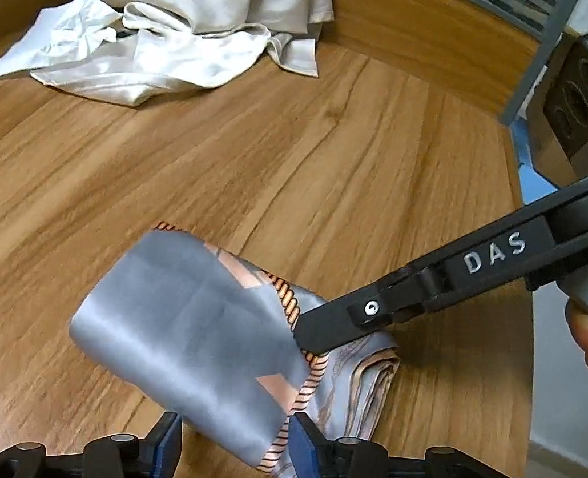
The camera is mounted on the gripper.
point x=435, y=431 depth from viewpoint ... 0.195 m
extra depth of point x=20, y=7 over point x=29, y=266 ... 0.200 m
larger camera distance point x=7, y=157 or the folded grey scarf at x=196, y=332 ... point x=7, y=157
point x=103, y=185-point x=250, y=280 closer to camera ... point x=250, y=280
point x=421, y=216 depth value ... 0.308 m
